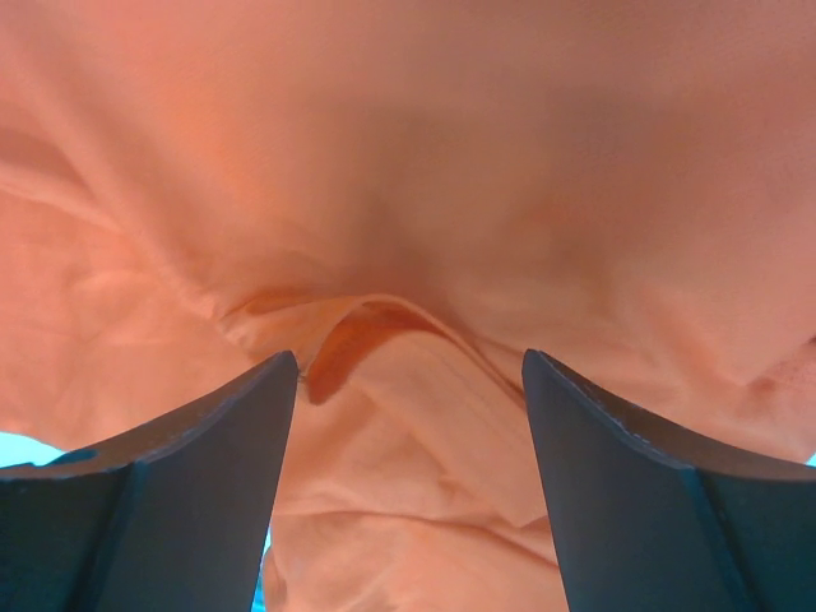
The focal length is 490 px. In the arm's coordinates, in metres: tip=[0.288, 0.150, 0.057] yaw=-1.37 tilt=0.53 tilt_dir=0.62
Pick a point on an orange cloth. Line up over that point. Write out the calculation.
Orange cloth: at (406, 194)
Where the gripper would land: (449, 293)
Error right in the picture ~ -0.016 m
Error up in the picture ~ 0.038 m
Picture right, in the arm's axes = (cos(yaw), sin(yaw)) = (cos(-1.37), sin(-1.37)) = (0.199, -0.980)
Picture up, in the arm's axes = (-sin(yaw), cos(yaw)) = (0.980, 0.199)
Move = error right * picture right + error up * picture up = -0.016 * (0.199, -0.980) + 0.038 * (0.980, 0.199) = (0.034, 0.023) m
Goal = tip + move = (0.288, 0.150) + (0.034, 0.023) = (0.322, 0.173) m
Distance to move = sqrt(0.034**2 + 0.023**2) = 0.041 m
Lined up to begin with (within 0.02 m)? 0.041 >= 0.02, so no
